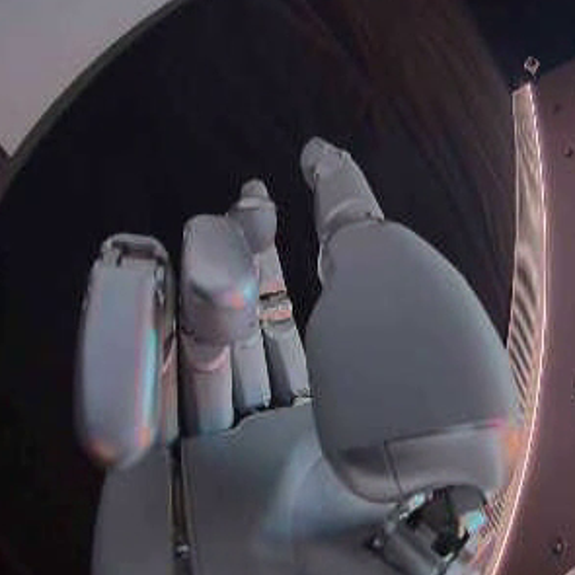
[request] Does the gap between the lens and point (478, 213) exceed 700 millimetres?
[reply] Yes.
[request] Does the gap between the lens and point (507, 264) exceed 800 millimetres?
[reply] Yes.
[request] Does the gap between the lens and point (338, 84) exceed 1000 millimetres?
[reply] No.
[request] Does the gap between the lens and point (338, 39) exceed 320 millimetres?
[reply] Yes.
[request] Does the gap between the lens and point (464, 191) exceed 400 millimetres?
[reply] Yes.
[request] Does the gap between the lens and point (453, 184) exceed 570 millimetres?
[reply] Yes.
